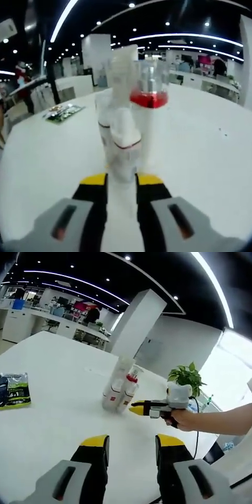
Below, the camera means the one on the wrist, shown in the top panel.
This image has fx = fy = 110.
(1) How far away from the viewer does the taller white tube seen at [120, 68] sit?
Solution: 13.3 cm
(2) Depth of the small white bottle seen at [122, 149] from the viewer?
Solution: 12.4 cm
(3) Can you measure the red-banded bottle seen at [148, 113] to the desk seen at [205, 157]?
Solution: 18.5 cm
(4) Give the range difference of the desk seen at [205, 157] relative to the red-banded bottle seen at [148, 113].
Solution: 7.3 cm
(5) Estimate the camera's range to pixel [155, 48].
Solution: 472.9 cm
